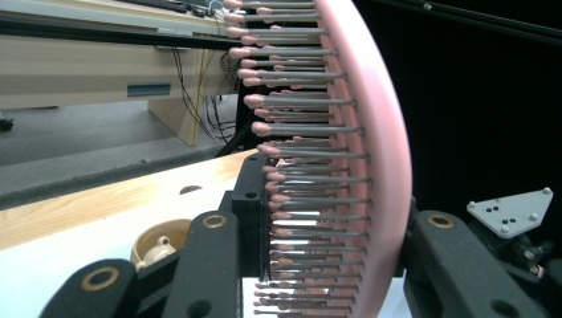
Give me the depth of the point at (57, 49). Tell me briefly.
The point at (57, 49) is at a depth of 1113 mm.

What's the range from the camera to the point at (330, 305)? Tell me briefly.
Relative to the camera, the point at (330, 305) sits at a depth of 88 mm.

how far away is the point at (28, 146) from the camera in this shot
Tell me briefly.
The point at (28, 146) lies at roughly 1428 mm from the camera.

The point at (476, 183) — depth? Tell me briefly.
The z-distance from the camera to the point at (476, 183) is 1016 mm.

Checking: how far is the point at (126, 92) from my camera right now? Tell me briefly.
Measured from the camera, the point at (126, 92) is 1380 mm away.

